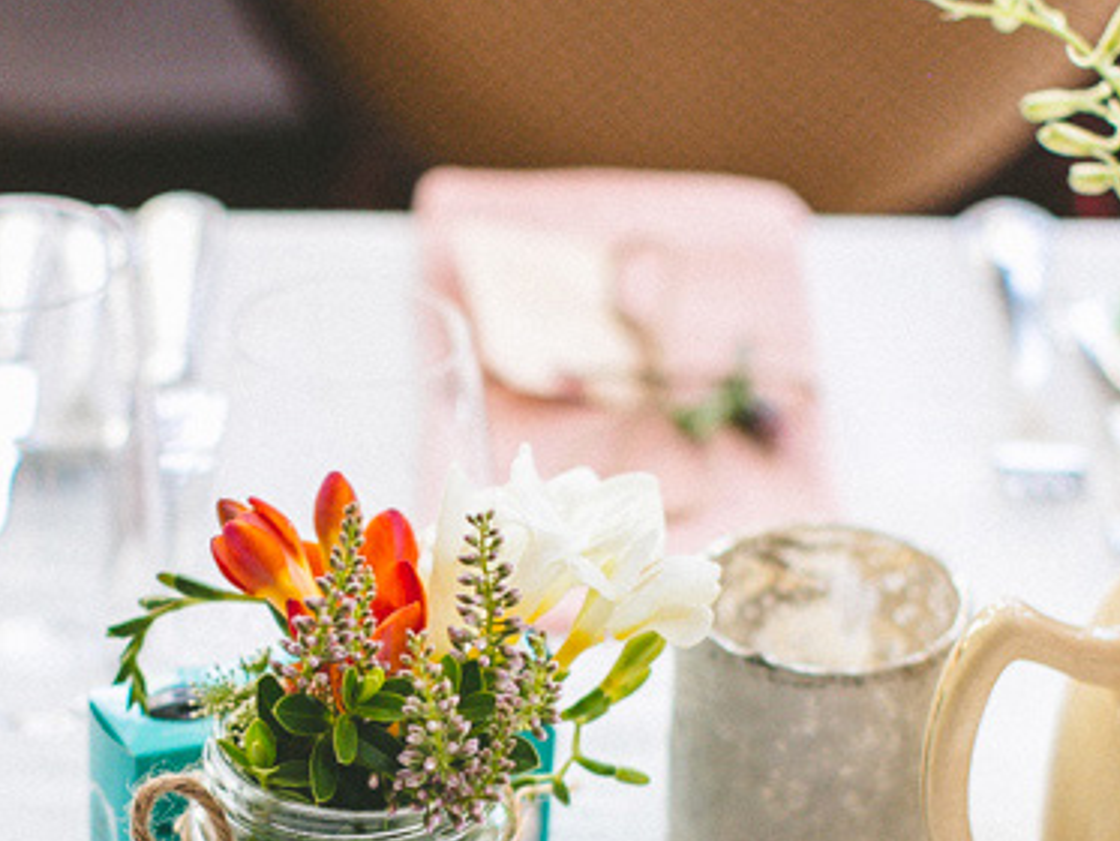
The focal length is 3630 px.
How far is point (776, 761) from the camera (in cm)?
88.1
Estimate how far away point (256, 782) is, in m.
0.796
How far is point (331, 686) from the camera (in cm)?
76.9
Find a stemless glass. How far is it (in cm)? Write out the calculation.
Pixel: (16, 455)
Opposite edges: (16, 196), (16, 725)
Apparent size = 725 − 196 = 529 px
Physical size ≈ 13.9 cm
Distance from the camera = focal length × physical size / apparent size = 3630 × 13.9 / 529 = 95.4 cm
